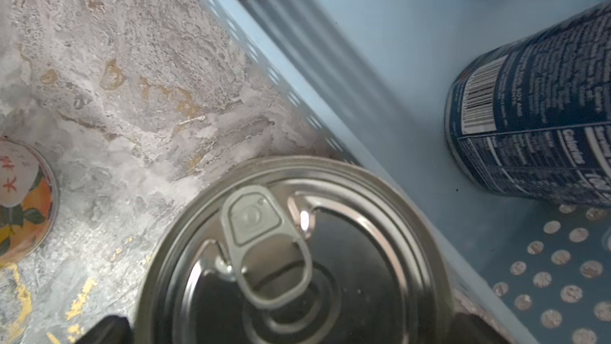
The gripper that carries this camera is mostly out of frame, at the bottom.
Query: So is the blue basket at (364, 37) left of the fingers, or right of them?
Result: I'm going with right.
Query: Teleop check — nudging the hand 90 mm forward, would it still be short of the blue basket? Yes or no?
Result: Yes
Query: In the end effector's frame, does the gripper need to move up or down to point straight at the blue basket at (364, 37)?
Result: It's up in the gripper's frame.
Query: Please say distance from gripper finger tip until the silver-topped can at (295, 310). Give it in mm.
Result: Looks like 6 mm.
